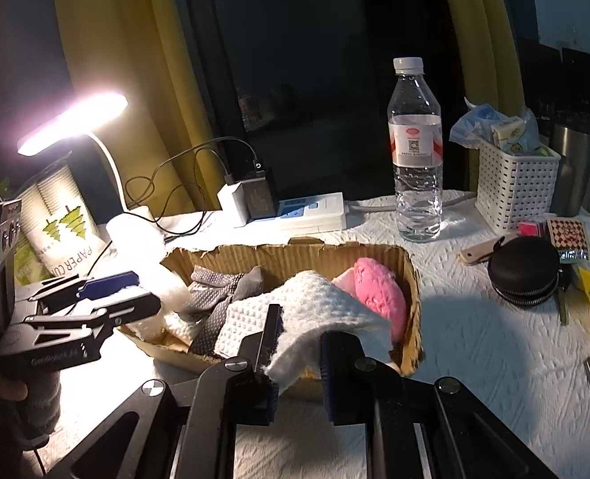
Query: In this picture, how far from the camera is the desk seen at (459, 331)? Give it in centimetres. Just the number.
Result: 21.1
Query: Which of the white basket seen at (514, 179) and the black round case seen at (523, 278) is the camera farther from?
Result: white basket
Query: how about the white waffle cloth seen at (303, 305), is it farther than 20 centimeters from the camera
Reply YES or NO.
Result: NO
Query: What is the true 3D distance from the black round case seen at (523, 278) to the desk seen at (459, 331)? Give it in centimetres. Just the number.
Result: 8.3
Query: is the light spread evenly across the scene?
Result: no, it's brightest on the left near the glowing lamp, and the background is quite dark.
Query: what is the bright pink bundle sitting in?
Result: it's in the open cardboard box.
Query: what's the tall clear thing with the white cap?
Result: a plastic water bottle
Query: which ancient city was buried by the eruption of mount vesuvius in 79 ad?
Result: pompeii was buried by the eruption, along with nearby towns like herculaneum.
